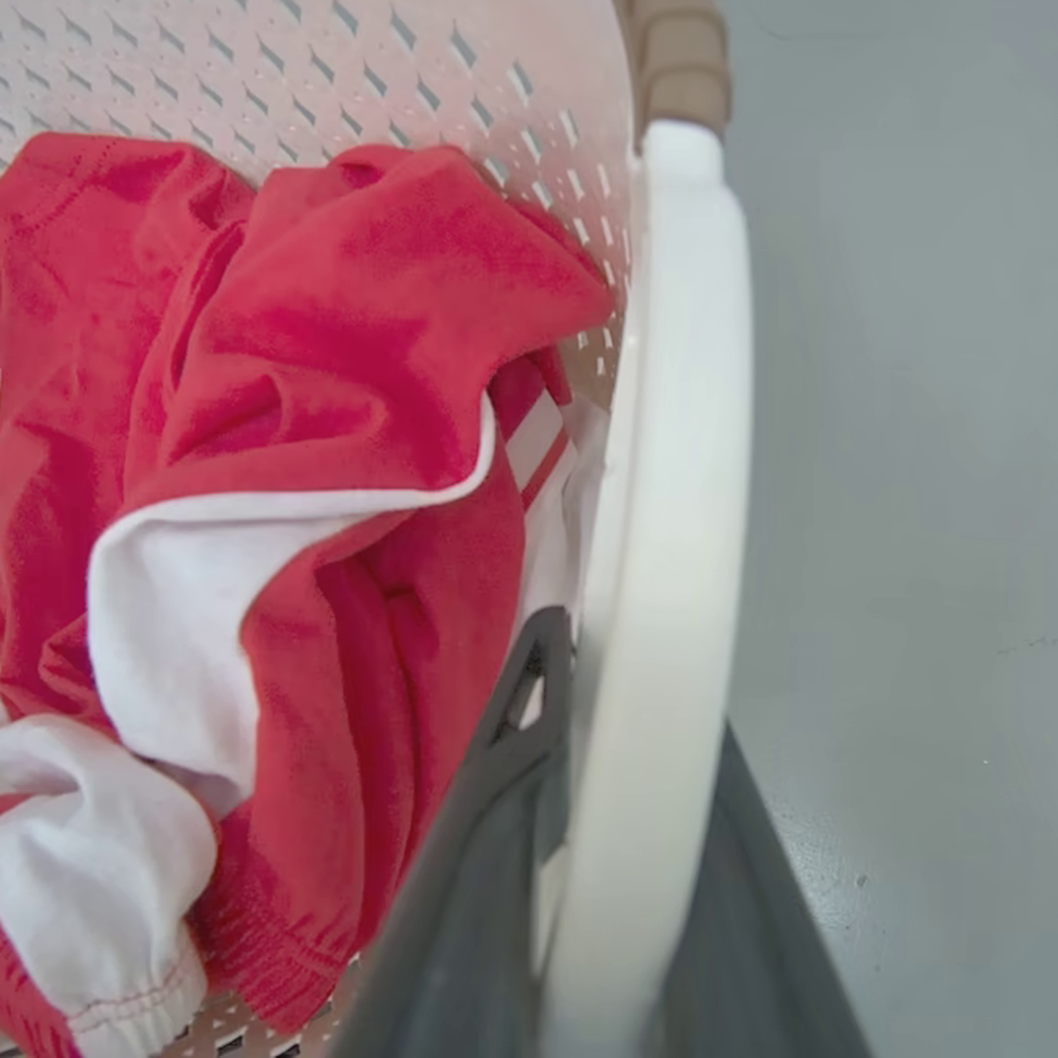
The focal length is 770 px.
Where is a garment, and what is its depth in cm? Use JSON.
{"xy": [265, 362], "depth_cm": 11.4}
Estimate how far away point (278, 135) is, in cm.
15.7
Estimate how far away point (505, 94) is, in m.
0.119
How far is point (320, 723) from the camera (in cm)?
12.0
